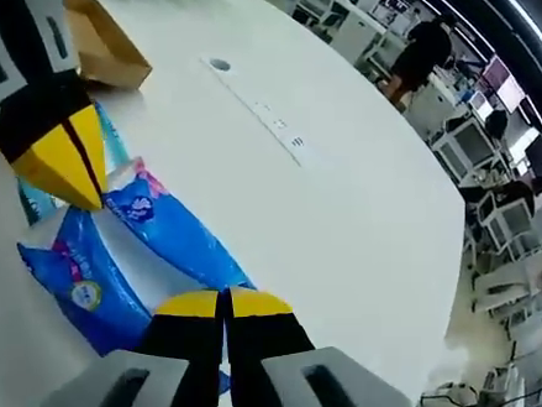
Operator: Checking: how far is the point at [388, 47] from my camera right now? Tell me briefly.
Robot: Measured from the camera, the point at [388, 47] is 92.8in away.
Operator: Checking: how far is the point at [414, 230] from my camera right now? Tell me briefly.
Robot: Measured from the camera, the point at [414, 230] is 18.6in away.
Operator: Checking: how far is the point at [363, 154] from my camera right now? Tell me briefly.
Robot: Measured from the camera, the point at [363, 154] is 20.1in away.
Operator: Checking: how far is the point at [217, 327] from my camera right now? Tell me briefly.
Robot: Measured from the camera, the point at [217, 327] is 3.3in away.
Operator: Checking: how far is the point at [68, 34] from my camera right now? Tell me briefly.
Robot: Measured from the camera, the point at [68, 34] is 3.1in away.
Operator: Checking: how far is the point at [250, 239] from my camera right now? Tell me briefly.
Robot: Measured from the camera, the point at [250, 239] is 11.5in away.
